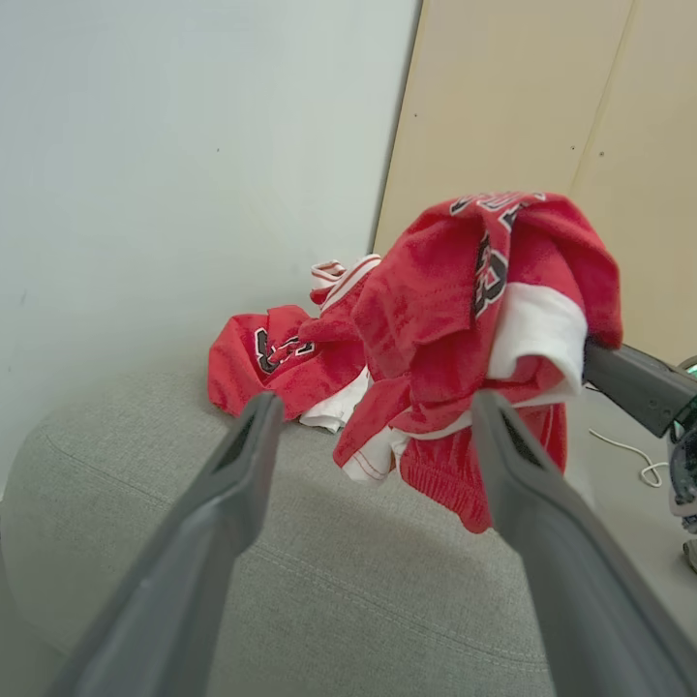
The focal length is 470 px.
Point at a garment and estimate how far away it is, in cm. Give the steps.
Pixel: (491, 288)
Endpoints: (361, 293), (577, 392)
Span in pixels = sqrt((577 - 361)^2 + (392 - 293)^2) = 238 px
Actual span: about 9.3 cm
Depth = focal length * actual span / span in pixels = 470 * 9.3 / 238 = 18.4 cm
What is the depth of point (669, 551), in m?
0.926
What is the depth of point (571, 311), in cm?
17.4
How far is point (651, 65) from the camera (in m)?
1.212
